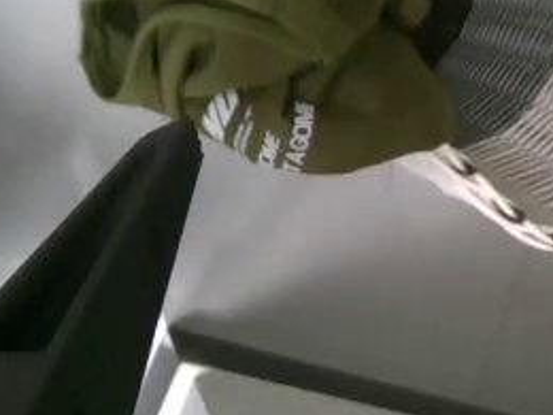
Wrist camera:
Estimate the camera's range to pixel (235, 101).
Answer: around 27.5 cm
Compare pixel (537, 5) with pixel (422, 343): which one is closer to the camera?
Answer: pixel (537, 5)
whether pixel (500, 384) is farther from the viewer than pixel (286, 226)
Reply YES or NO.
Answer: YES
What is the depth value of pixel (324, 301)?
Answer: around 81.9 cm
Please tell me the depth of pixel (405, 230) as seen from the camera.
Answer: around 83.4 cm
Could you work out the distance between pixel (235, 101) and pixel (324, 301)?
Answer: around 57.0 cm
